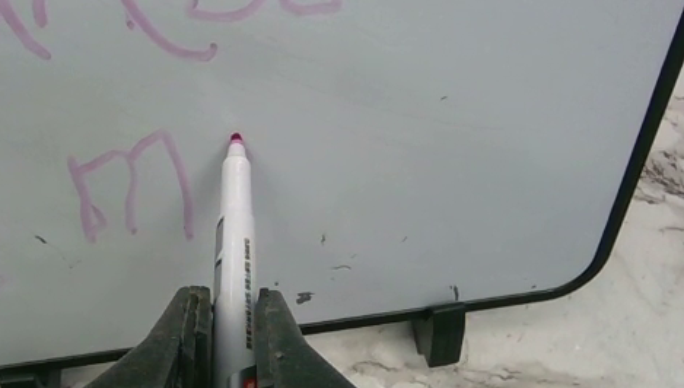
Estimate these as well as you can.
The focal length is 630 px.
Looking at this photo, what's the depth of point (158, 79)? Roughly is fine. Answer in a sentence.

Point (158, 79) is at a depth of 17 centimeters.

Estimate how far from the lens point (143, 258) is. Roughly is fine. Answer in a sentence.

Point (143, 258) has a depth from the camera of 20 centimeters.

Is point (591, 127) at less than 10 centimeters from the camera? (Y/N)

N

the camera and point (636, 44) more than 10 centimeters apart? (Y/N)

Y

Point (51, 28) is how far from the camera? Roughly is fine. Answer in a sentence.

The estimated depth of point (51, 28) from the camera is 15 centimeters.

